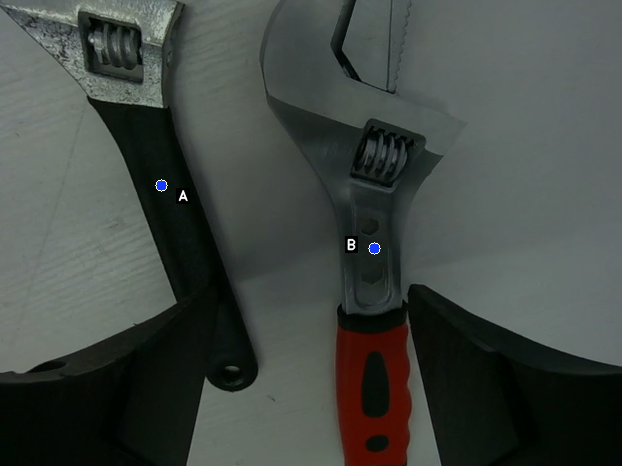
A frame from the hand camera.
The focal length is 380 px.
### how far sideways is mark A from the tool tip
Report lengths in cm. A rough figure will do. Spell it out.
Left five centimetres

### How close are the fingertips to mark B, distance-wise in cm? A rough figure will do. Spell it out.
Three centimetres

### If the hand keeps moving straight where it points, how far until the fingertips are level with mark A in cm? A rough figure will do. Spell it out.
Two centimetres

